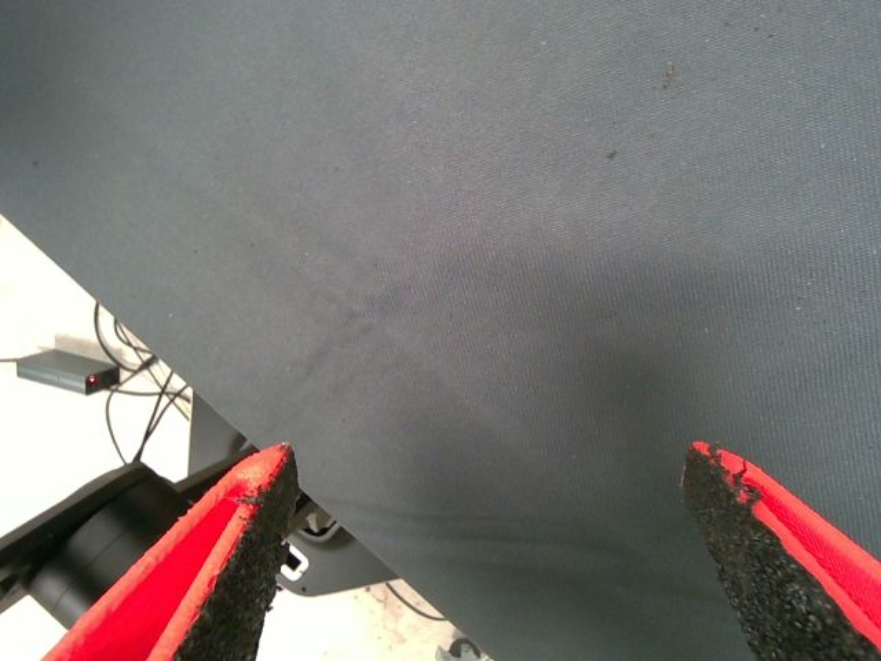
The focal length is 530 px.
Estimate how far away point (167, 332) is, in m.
0.20
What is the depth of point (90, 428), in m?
1.60
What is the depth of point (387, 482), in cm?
18.5
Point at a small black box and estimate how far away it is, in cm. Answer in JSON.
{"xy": [62, 373], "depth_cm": 153.2}
